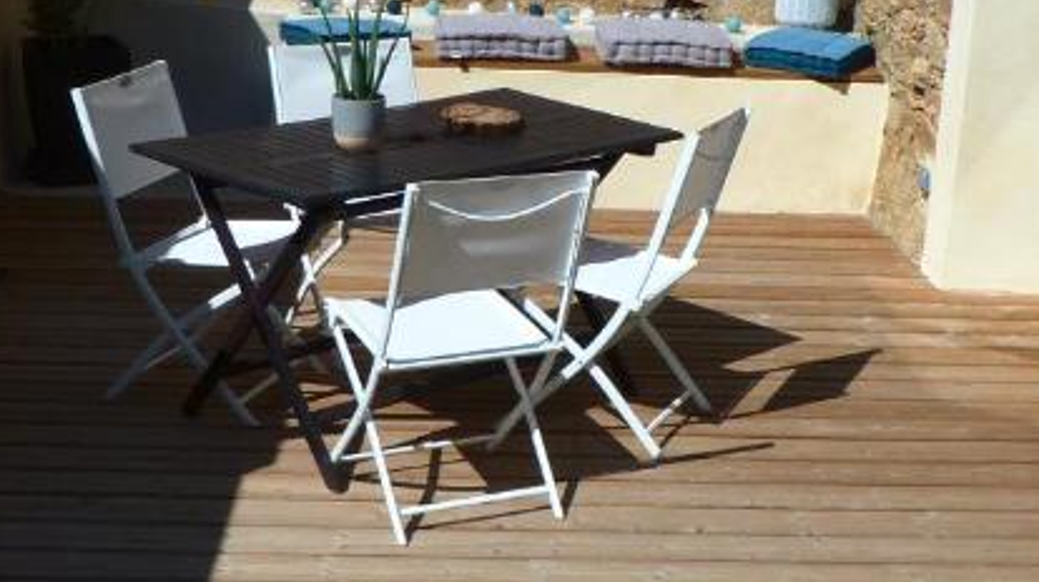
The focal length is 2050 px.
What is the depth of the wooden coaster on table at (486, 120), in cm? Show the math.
Edges: (438, 114), (524, 123)
True size ≈ 23.2 cm
Size in pixels = sqrt((524 - 438)^2 + (123 - 114)^2) = 86 px
Depth = focal length * true size / size in pixels = 2050 * 23.2 / 86 = 553.0 cm
